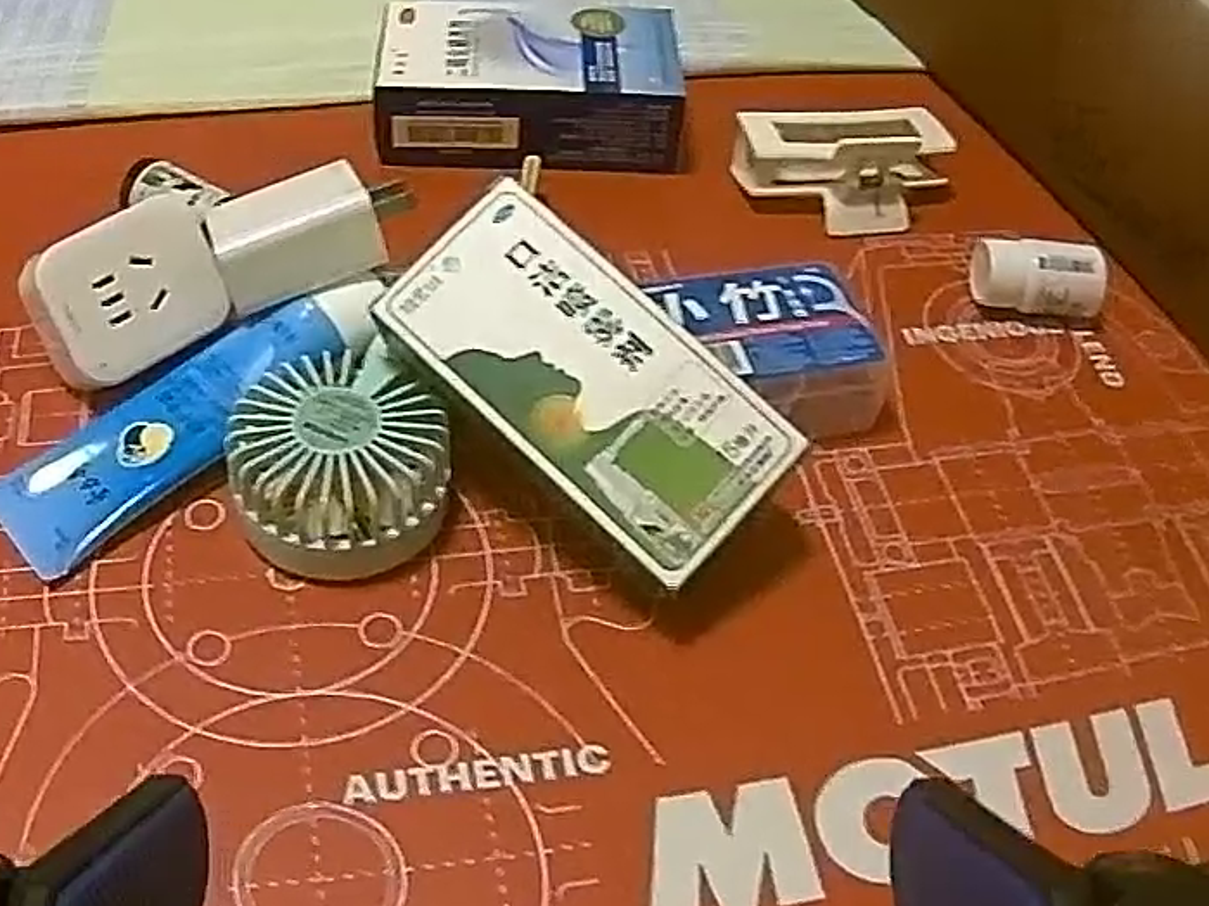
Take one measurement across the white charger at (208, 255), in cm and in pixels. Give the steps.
Physical size ≈ 11.0 cm
Endpoints: (39, 331), (364, 185)
Apparent size = sqrt((364 - 39)^2 + (331 - 185)^2) = 356 px
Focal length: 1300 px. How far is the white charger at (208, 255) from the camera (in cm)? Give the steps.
Distance = focal length * physical size / apparent size = 1300 * 11.0 / 356 = 40.2 cm
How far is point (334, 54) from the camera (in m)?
0.540
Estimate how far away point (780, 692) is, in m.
0.347
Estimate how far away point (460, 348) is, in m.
0.349
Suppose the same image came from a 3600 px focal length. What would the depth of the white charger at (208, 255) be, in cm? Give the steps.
Distance = focal length * physical size / apparent size = 3600 * 11.0 / 356 = 111.2 cm
